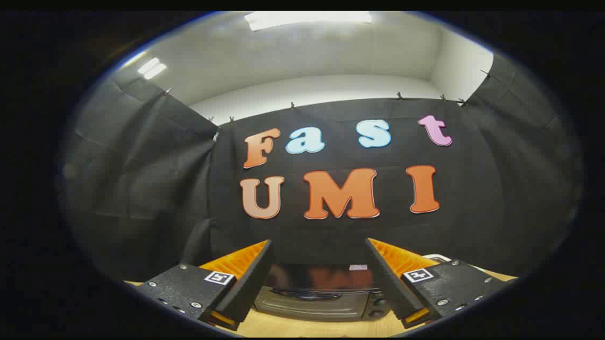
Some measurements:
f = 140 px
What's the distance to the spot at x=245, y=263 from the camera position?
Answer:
8.4 cm.
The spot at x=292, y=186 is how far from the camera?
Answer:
72.8 cm.
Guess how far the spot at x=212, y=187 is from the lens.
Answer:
79.6 cm.
